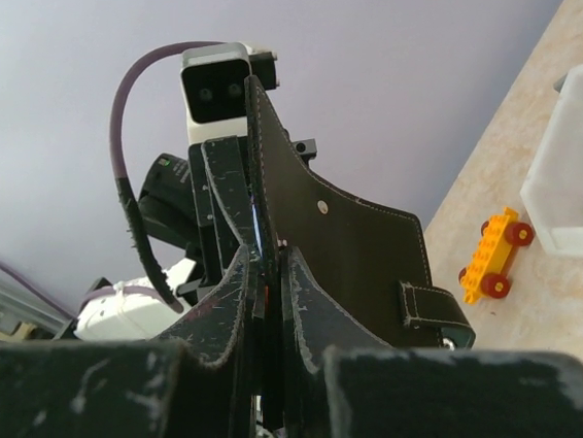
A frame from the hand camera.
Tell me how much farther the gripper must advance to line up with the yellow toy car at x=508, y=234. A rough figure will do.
20 cm.
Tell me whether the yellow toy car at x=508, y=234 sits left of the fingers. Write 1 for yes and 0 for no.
0
